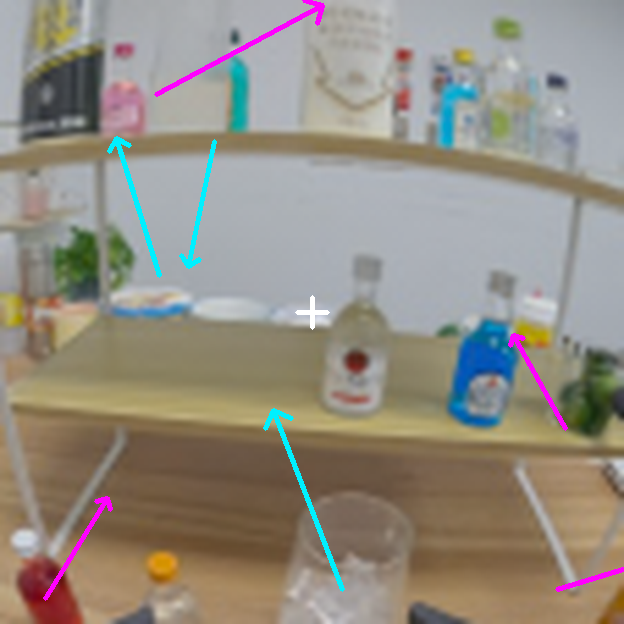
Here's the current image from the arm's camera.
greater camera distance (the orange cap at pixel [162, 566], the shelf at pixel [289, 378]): The shelf
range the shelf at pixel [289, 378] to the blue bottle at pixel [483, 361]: 0.14 m
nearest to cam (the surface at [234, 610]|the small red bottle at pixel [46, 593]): The small red bottle at pixel [46, 593]
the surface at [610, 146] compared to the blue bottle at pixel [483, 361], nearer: The blue bottle at pixel [483, 361]
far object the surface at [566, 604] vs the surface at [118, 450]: The surface at [118, 450]
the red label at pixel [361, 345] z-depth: 0.29 m
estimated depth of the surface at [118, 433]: 0.52 m
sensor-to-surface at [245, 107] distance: 0.37 m
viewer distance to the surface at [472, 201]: 2.00 m
